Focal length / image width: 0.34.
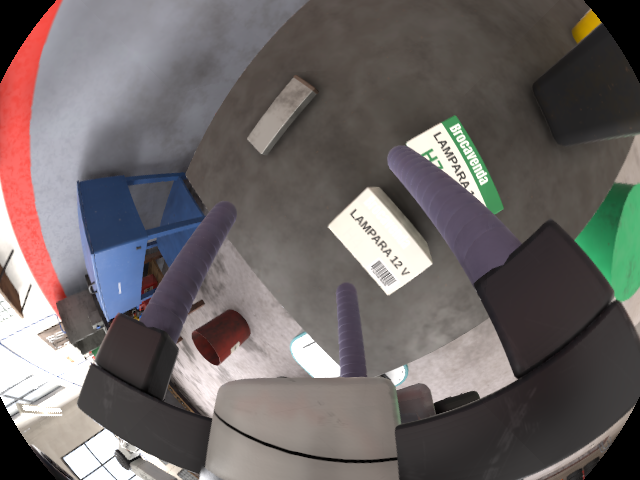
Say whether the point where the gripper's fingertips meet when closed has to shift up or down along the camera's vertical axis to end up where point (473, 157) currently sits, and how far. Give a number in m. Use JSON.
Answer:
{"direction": "up", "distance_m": 0.065}

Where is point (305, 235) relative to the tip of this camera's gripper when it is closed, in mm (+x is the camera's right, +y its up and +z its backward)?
(-24, -4, -190)

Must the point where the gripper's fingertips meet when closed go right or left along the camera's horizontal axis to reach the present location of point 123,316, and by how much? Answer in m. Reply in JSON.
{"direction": "left", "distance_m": 0.073}

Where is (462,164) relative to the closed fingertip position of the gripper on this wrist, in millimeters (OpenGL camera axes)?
(128, 58, -17)

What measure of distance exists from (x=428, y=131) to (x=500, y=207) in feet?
0.326

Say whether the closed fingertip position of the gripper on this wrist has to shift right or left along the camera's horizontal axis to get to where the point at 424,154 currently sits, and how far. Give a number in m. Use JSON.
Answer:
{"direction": "right", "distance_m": 0.094}

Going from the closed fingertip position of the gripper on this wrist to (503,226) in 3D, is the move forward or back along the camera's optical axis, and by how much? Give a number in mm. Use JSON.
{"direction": "back", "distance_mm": 101}

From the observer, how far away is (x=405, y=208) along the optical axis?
10.35 inches

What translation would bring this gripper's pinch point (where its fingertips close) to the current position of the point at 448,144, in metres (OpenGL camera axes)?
(0.115, 0.076, -0.018)

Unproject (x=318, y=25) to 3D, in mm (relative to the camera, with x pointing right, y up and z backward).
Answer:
(-2, 354, -228)

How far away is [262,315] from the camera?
4.514 ft

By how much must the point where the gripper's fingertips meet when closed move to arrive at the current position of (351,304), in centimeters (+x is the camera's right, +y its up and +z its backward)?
(2.1, -5.8, -1.0)

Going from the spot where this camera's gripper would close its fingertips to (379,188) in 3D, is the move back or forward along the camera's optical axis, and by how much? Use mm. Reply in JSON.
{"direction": "forward", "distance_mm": 119}

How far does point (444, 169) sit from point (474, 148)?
0.125 feet

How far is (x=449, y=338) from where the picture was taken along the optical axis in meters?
0.275

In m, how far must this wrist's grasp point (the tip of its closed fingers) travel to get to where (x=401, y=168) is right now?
0.067

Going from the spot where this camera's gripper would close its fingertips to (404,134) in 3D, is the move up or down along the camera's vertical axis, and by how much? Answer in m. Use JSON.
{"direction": "up", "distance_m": 0.125}

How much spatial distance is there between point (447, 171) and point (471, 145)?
3.7 cm

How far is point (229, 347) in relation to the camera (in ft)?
4.122

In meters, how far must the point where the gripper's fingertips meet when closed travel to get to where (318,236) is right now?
0.182
